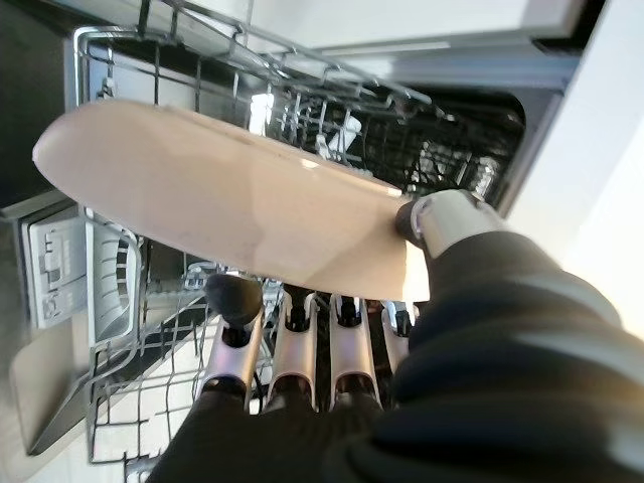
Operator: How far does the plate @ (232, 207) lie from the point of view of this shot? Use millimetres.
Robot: The depth is 103 millimetres.
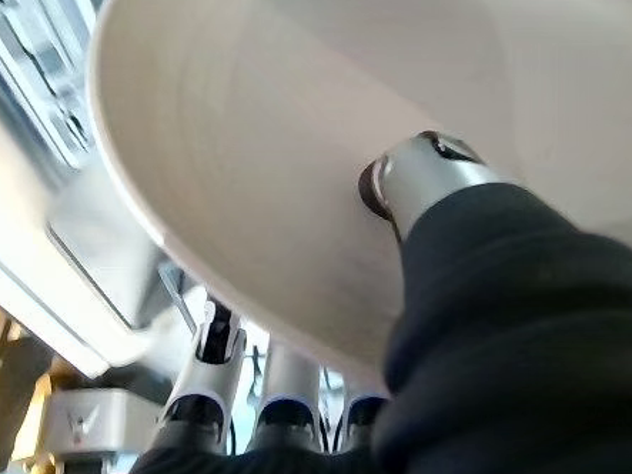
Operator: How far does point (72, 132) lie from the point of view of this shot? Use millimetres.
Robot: The depth is 224 millimetres.
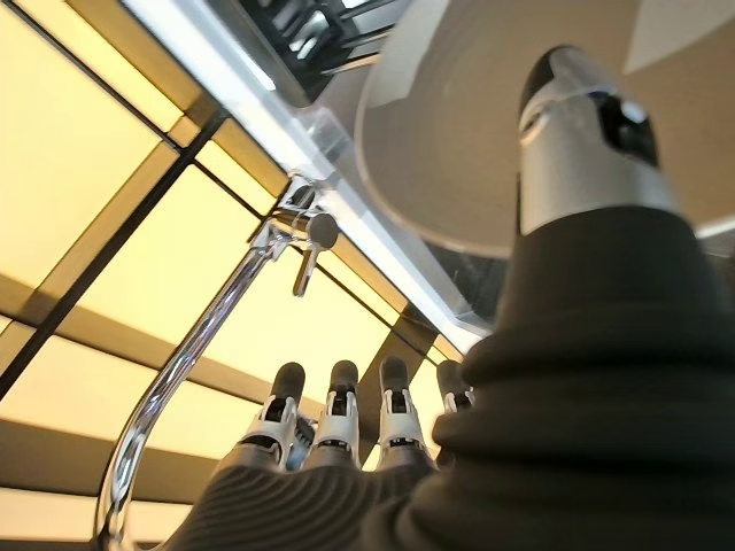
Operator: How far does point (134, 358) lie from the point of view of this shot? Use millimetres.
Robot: The depth is 400 millimetres.
